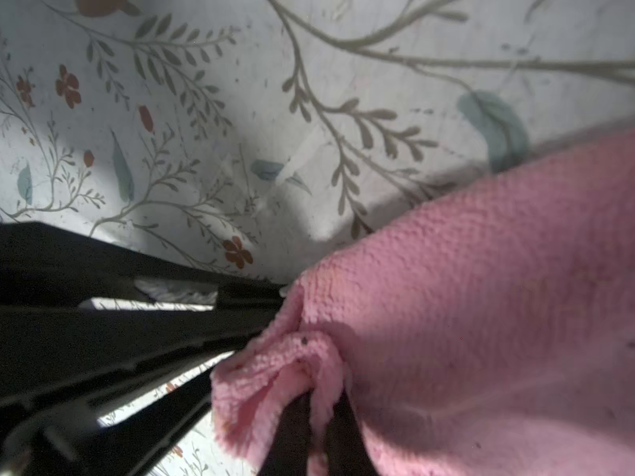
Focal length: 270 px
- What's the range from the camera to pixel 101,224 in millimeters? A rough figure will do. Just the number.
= 144
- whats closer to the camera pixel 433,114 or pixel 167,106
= pixel 433,114
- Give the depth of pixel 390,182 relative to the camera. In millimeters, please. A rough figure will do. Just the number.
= 79
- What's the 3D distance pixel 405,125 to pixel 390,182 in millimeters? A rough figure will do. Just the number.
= 15
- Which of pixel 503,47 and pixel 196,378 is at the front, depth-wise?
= pixel 503,47
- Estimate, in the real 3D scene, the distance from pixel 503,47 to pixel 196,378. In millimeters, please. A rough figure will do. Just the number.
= 117
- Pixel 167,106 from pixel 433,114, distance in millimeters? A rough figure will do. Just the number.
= 95
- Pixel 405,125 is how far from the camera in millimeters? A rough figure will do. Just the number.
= 72
